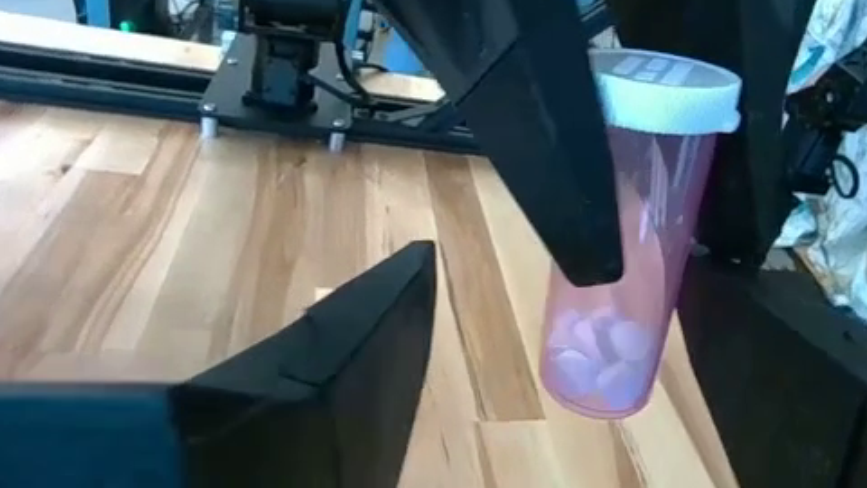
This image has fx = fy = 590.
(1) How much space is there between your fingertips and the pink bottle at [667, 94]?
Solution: 4.2 centimeters from the fingertips.
